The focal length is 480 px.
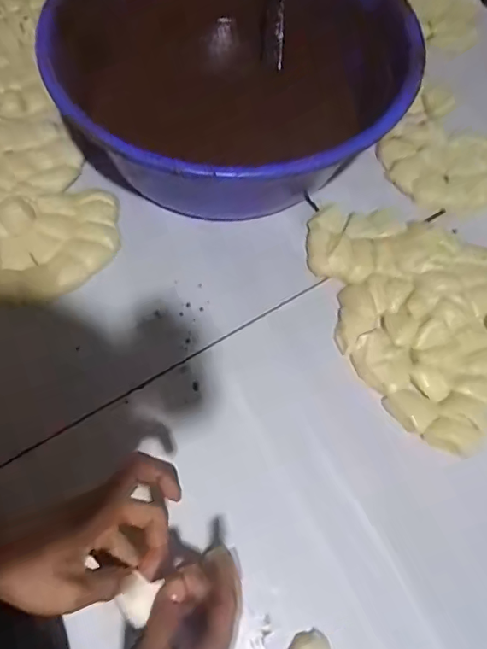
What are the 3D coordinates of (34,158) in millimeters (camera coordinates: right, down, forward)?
(-272, -216, 603)

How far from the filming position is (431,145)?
67.7 cm

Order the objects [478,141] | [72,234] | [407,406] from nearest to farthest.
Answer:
[407,406] < [72,234] < [478,141]

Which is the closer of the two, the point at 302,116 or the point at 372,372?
the point at 372,372

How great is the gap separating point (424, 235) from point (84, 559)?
1.670 ft

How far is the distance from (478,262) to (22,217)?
54.5cm

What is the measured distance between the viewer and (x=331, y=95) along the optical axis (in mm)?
693

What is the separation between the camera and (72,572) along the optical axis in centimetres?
33.2

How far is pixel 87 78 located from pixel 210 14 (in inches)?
8.34

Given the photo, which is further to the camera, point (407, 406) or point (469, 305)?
point (469, 305)

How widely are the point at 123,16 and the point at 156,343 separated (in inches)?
16.11

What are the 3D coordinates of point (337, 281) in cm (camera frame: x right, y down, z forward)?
(10.7, -5.1, 58.2)

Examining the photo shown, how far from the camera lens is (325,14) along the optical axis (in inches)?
25.50

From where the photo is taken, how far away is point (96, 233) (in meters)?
0.57

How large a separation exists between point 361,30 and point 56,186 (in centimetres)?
43.9

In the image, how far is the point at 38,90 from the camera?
631 millimetres

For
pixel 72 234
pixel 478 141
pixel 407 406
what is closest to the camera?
pixel 407 406

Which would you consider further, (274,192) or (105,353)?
(274,192)

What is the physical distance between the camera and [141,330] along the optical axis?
54.2 centimetres

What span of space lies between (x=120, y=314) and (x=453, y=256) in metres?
0.40

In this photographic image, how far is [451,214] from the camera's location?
0.65 m

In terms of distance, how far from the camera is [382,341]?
542 millimetres

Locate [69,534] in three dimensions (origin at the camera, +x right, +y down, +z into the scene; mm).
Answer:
(-126, 151, 339)
